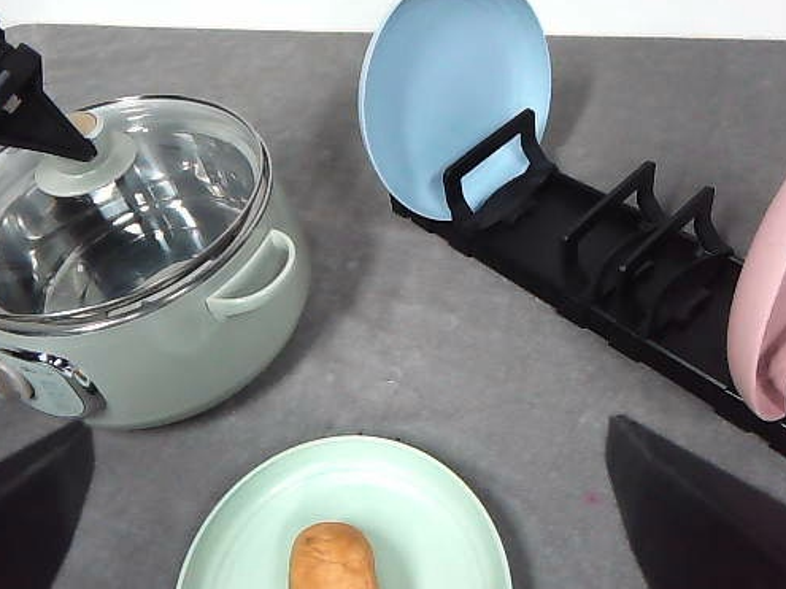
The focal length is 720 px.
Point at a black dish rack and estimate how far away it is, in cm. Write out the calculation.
Location: (645, 275)
Edges: (616, 347), (714, 192)
Apparent size = sqrt((714 - 616)^2 + (347 - 192)^2) = 183 px
Real size ≈ 13.0 cm
Depth = focal length * real size / apparent size = 720 * 13.0 / 183 = 51.1 cm
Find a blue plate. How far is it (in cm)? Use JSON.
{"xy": [458, 56], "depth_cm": 60.0}
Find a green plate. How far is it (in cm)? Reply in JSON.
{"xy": [440, 558], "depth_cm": 44.0}
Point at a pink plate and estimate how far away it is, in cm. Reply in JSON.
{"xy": [775, 299], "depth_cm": 36.0}
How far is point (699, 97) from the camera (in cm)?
69.4
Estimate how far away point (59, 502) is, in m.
0.098
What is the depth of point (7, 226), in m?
0.557
